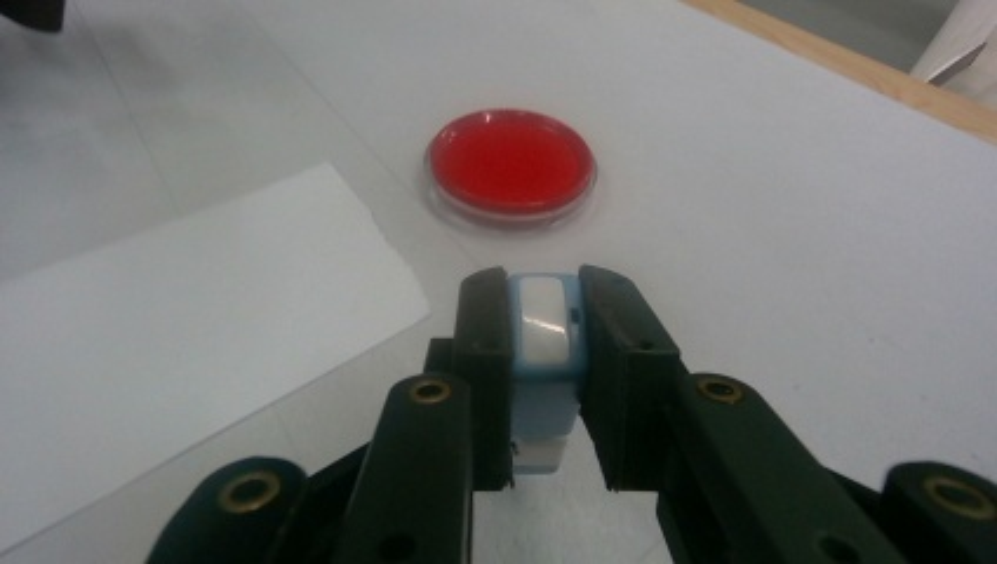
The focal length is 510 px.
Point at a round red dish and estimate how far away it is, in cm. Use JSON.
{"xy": [511, 160], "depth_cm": 23.8}
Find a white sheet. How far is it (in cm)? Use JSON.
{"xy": [163, 332], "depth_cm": 18.3}
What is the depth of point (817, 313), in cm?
20.4
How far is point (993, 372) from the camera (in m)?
0.190
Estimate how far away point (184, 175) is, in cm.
23.9
